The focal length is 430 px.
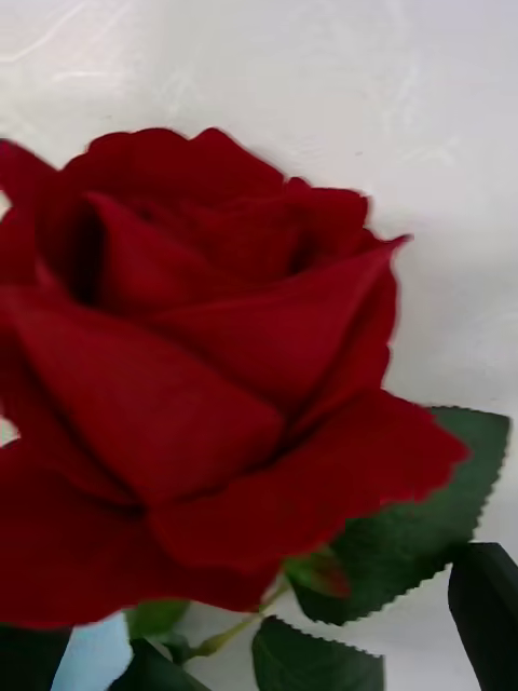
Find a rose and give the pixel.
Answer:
(205, 390)

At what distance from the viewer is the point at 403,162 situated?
9.3cm

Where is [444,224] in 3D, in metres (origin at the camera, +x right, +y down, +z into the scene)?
(0.043, -0.028, 0.096)

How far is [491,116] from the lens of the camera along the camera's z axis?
0.287 ft

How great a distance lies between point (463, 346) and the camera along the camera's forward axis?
0.345ft

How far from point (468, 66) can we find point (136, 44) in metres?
0.070

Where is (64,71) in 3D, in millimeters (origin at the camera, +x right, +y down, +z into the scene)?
(-43, -63, 95)

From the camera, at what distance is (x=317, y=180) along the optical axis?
9.6cm

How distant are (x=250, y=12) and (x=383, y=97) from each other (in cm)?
3.3

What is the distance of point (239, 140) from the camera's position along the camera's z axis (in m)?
0.096

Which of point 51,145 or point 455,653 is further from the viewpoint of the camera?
point 455,653

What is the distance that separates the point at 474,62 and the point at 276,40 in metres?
0.040

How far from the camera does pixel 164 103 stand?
0.095 meters

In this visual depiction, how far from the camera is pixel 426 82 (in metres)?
0.087

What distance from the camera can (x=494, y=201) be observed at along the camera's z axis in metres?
0.093

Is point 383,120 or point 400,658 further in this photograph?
point 400,658

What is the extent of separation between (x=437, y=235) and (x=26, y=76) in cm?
10.2
